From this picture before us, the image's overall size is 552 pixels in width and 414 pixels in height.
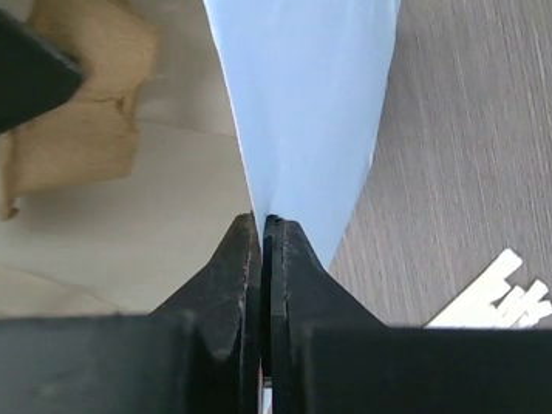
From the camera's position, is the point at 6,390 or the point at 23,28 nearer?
the point at 6,390

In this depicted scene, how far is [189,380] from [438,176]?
397 millimetres

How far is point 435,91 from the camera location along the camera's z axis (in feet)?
1.331

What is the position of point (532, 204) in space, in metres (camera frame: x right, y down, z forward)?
(0.178, -0.002, 0.419)

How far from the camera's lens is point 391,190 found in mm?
423

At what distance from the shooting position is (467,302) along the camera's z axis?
17.09 inches

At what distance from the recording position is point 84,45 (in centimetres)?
20.3

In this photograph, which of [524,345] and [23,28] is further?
[23,28]

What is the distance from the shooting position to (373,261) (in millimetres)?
435

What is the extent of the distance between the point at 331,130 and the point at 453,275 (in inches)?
12.48

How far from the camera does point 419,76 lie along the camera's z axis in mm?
404

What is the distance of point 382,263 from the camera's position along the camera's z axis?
43.5 cm

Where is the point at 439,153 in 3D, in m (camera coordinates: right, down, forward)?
(0.113, -0.037, 0.415)

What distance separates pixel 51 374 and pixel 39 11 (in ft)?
0.620

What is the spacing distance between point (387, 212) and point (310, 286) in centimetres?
33.5

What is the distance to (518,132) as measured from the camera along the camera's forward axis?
1.339 feet

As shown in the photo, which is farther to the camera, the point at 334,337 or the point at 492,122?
the point at 492,122

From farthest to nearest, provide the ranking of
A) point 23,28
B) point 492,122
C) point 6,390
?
point 492,122 → point 23,28 → point 6,390

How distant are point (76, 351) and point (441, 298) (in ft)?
1.404

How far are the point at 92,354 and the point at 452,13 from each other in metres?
0.405

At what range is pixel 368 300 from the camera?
0.442m

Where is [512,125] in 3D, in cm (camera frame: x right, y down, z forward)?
(16.1, -5.6, 40.7)

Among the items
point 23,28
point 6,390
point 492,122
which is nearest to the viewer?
point 6,390
